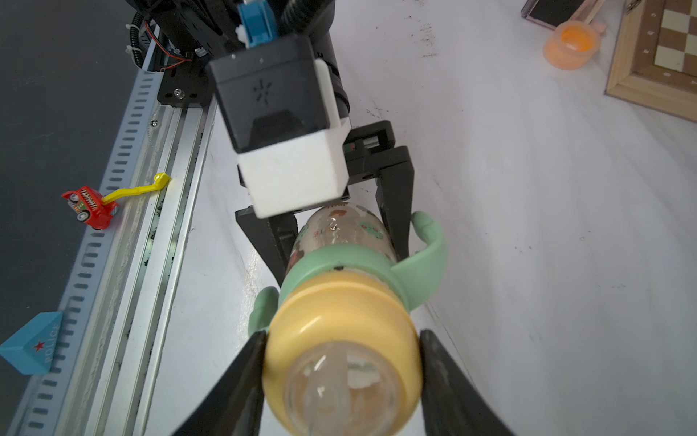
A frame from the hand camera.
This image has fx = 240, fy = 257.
The camera sees the spot at x=367, y=370 at a depth of 73 millimetres.
The camera sees the spot at x=505, y=151 at a depth of 278 millimetres.
The camera sees the spot at x=495, y=152 at a depth of 279 millimetres.
The camera sees the spot at x=389, y=166 at a depth of 143 millimetres.
The camera sees the spot at x=114, y=205 at a depth of 287 millimetres.
